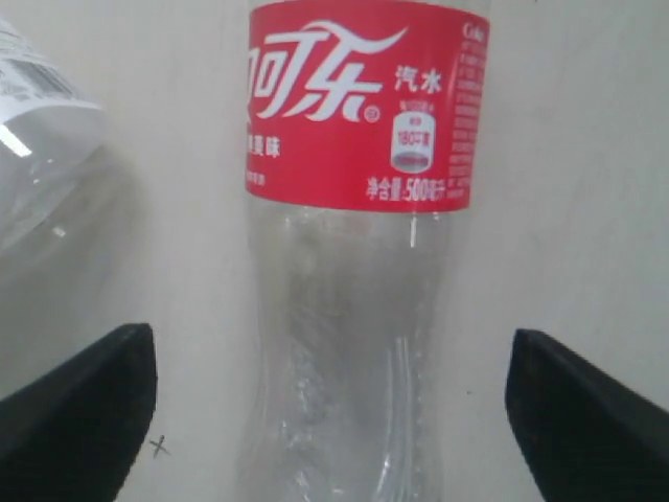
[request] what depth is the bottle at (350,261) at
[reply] Maybe 0.180 m.
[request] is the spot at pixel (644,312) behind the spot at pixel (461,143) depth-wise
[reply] Yes.
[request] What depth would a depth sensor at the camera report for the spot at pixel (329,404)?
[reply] Around 0.189 m.
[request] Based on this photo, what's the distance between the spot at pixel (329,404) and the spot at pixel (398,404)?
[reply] approx 0.025 m
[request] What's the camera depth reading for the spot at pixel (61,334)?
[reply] Estimated at 0.187 m.
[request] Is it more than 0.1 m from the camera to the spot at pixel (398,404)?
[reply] Yes.
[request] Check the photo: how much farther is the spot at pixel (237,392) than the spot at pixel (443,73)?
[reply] Estimated 0.076 m.
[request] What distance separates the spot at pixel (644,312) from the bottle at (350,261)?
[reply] approx 0.103 m
